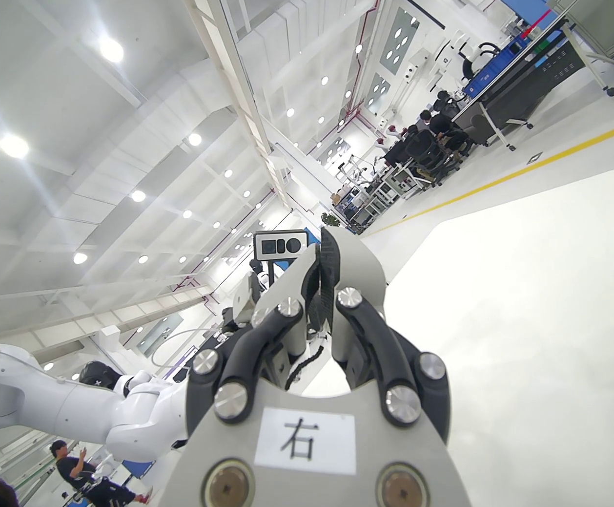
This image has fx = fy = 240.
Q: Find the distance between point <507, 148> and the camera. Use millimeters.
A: 2601
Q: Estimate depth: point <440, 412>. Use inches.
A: 2.5
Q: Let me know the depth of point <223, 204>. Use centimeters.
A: 572.6
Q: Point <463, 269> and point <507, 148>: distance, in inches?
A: 132.4
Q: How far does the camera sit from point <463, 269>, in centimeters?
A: 38.1
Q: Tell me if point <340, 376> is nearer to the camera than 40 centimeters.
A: no
